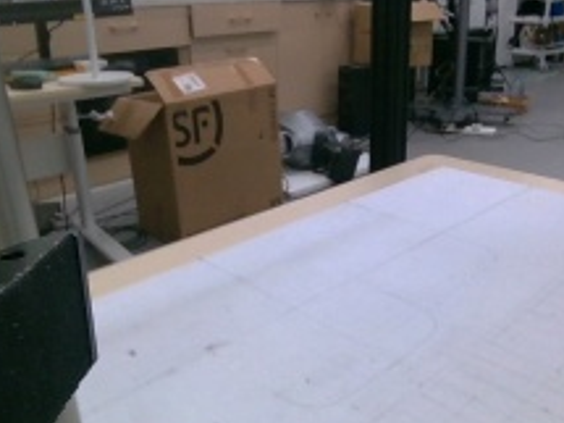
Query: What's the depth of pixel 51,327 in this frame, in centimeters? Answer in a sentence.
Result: Seen from the camera, pixel 51,327 lies at a depth of 8.4 cm.
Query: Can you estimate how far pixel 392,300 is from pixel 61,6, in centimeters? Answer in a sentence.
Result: The direct distance between pixel 61,6 and pixel 392,300 works out to 176.8 cm.
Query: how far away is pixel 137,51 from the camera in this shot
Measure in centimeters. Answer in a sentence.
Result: Pixel 137,51 sits 278.4 cm from the camera.
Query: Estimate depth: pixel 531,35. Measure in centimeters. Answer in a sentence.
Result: Pixel 531,35 sits 565.9 cm from the camera.
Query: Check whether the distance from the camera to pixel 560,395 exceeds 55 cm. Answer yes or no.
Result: No
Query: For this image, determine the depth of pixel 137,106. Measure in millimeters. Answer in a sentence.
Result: In this image, the depth of pixel 137,106 is roughly 1945 mm.
